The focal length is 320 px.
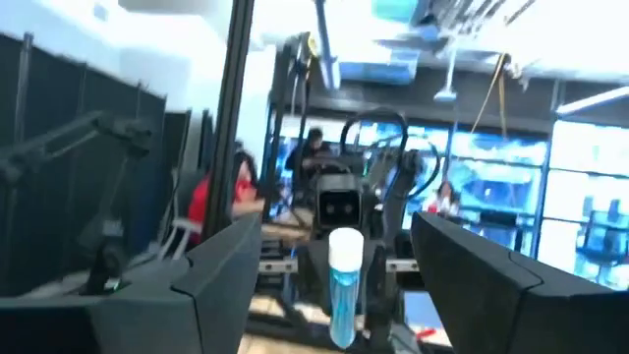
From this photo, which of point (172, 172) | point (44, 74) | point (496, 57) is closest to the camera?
point (44, 74)

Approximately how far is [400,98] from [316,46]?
1526 mm

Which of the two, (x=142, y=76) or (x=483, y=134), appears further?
(x=483, y=134)

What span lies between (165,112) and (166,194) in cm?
89.3

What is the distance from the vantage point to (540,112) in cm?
424.2

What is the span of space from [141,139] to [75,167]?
7.556ft

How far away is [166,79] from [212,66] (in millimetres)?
602

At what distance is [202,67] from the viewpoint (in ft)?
12.25

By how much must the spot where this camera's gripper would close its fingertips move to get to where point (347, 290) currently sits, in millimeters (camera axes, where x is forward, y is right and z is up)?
(100, 12, -58)

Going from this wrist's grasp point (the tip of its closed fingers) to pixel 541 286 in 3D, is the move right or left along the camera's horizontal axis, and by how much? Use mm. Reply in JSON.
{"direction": "right", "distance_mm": 32}

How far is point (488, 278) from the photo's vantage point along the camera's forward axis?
68 mm

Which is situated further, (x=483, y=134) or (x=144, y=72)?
(x=483, y=134)

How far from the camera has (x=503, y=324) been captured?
0.211 ft

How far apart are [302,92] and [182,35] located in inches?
57.52

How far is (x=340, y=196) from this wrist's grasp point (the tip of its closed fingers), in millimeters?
206

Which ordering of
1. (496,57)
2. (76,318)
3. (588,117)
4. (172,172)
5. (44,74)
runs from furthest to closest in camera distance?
(588,117) > (496,57) > (172,172) > (44,74) > (76,318)

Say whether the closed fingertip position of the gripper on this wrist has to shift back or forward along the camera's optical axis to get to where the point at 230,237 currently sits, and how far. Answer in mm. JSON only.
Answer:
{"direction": "back", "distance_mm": 24}

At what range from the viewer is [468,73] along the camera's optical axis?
4.31 m

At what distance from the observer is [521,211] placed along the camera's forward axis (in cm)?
429.1

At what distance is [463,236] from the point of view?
0.08 m

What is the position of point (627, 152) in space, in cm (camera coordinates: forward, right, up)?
(409.8, 406.5, 27.0)

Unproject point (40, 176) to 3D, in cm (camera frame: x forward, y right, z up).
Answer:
(219.5, -188.7, -1.8)

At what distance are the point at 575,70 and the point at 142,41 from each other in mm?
5050

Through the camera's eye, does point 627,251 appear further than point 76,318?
Yes

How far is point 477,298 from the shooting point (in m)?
0.07

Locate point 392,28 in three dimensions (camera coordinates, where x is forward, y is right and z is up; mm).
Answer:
(3453, 863, 1580)

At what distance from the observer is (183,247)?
6.595ft
